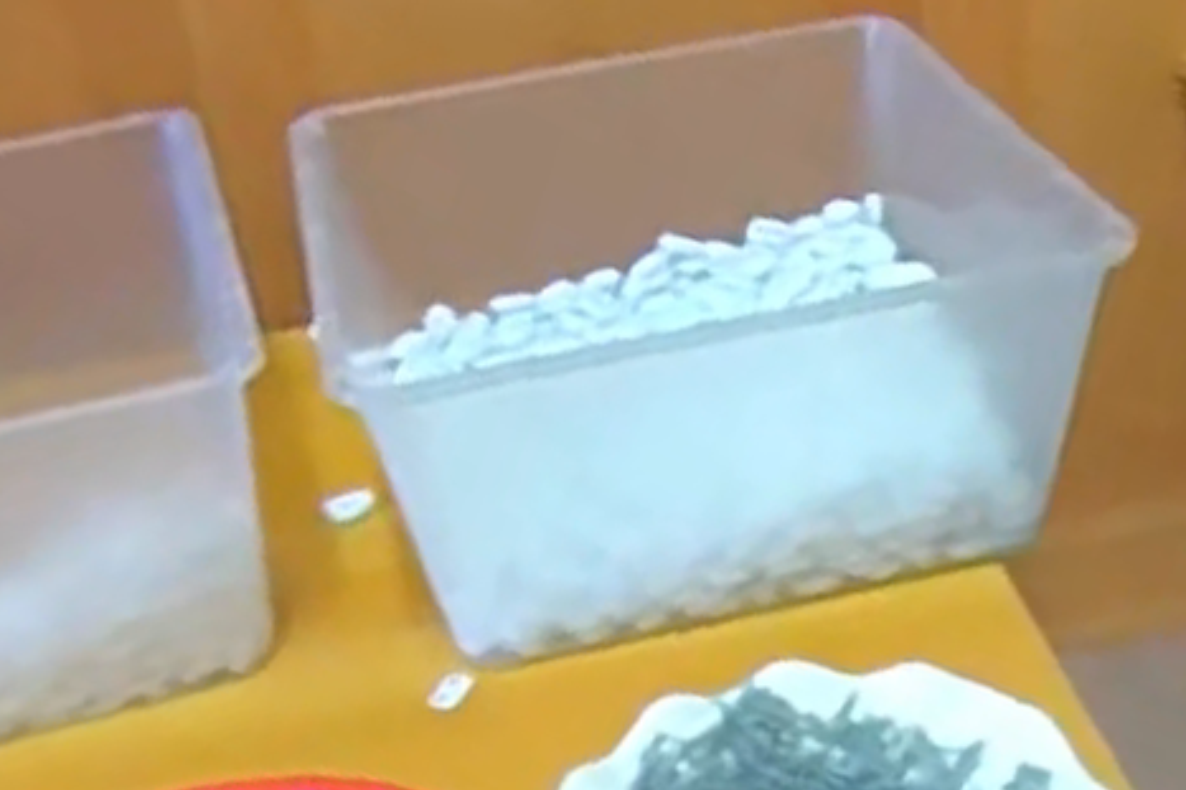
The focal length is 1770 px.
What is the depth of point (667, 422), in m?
0.718
